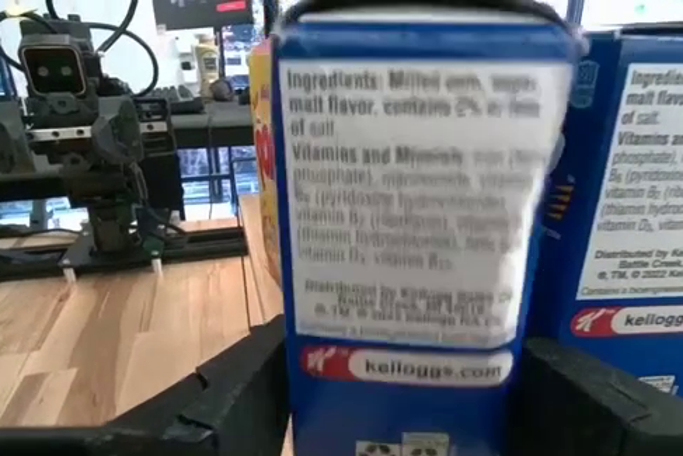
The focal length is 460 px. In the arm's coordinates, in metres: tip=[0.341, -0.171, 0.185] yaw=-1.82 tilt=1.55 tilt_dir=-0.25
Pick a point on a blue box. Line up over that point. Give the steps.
Blue box: pixel (420, 240)
Where the gripper would land: below the image
Error right in the image ~ -0.001 m
Error up in the image ~ -0.029 m, ignoring height (the point only appears above the landing spot because of the viewpoint)
Image right, in the arm's axes = (cos(yaw), sin(yaw)) = (cos(-1.82), sin(-1.82)) = (-0.247, -0.969)
Image up, in the arm's axes = (-sin(yaw), cos(yaw)) = (0.969, -0.247)
Move = error right * image right + error up * image up = -0.001 * (-0.247, -0.969) + (-0.029) * (0.969, -0.247) = (-0.028, 0.008) m
Goal = tip + move = (0.341, -0.171) + (-0.028, 0.008) = (0.313, -0.163) m
Distance to move = sqrt((-0.028)**2 + 0.008**2) = 0.029 m
Lined up before the move (within 0.02 m)? 0.029 >= 0.02, so no
